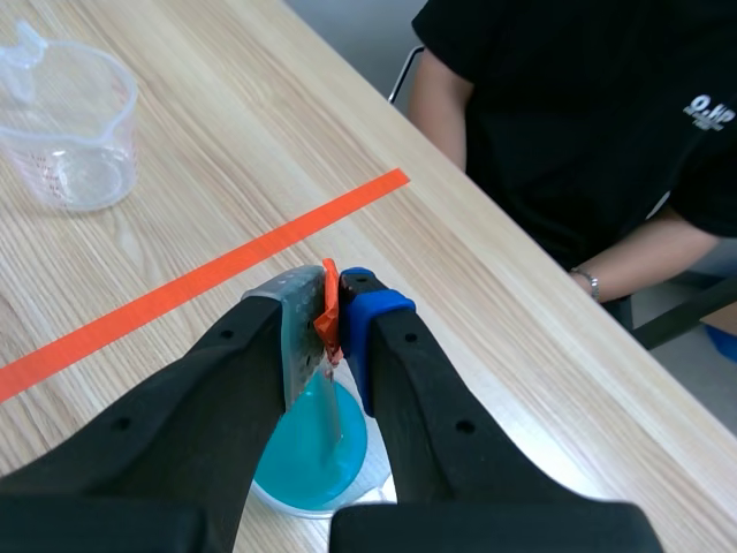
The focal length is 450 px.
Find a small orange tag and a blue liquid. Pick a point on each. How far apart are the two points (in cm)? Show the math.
Small orange tag: at (326, 323), depth ≈ 11.9 cm
Blue liquid: at (303, 471), depth ≈ 26.5 cm
Offset in the image plane ≈ 10.8 cm
Depth offset = 26.5 - 11.9 = 14.6 cm
Distance = sqrt(offset in the image plane^2 + depth offset^2) = sqrt(10.8^2 + 14.6^2) = 18.2 cm
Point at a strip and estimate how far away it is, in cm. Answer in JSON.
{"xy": [24, 373], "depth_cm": 27.2}
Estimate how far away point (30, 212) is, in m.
0.325
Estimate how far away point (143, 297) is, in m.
0.317
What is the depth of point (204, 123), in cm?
41.5
